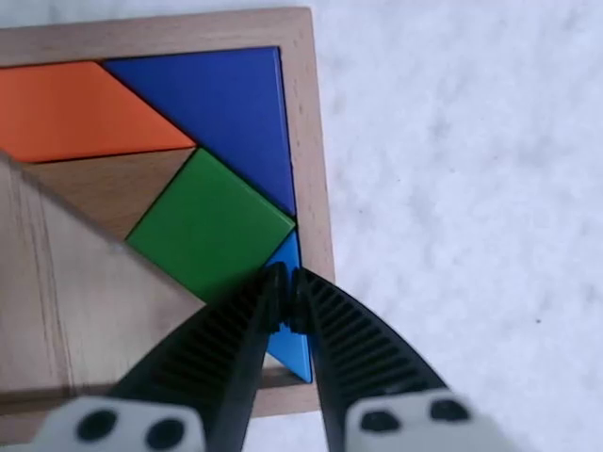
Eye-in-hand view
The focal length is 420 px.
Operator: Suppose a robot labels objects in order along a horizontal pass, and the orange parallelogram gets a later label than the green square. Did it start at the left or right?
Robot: right
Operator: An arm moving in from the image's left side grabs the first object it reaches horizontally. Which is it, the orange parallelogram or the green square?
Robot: the orange parallelogram
